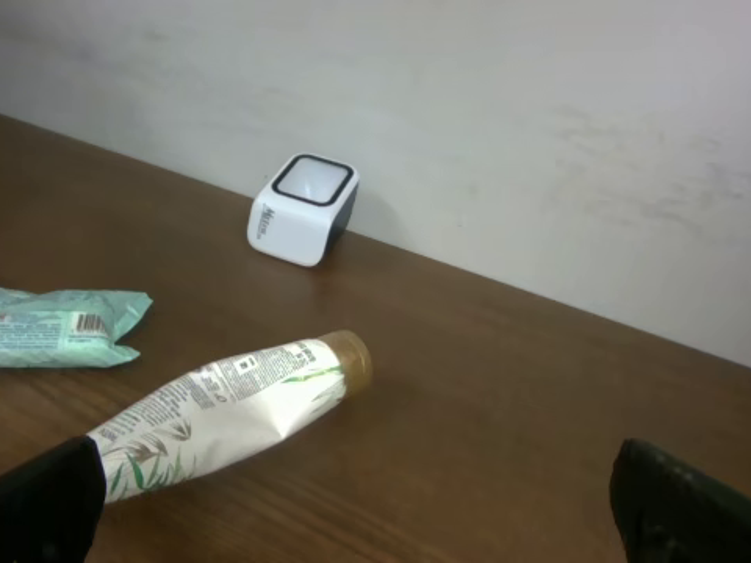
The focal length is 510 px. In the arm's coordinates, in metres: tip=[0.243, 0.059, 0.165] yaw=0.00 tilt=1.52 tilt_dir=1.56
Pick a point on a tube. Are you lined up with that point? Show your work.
Tube: pixel (238, 404)
Spot straight below the gripper: below the image
Gap right in the image ~ -0.041 m
Gap up in the image ~ 0.164 m
Image right, in the arm's axes = (cos(yaw), sin(yaw)) = (cos(0.00), sin(0.00)) = (1.000, 0.000)
Image up, in the arm's axes = (-sin(yaw), cos(yaw)) = (0.000, 1.000)
Move = gap right * image right + gap up * image up = -0.041 * (1.000, 0.000) + 0.164 * (0.000, 1.000) = (-0.041, 0.164) m
New position = tip + move = (0.243, 0.059) + (-0.041, 0.164) = (0.202, 0.223) m
Distance to move = sqrt((-0.041)**2 + 0.164**2) = 0.169 m
Lined up (within 0.02 m)? 0.169 >= 0.02, so no
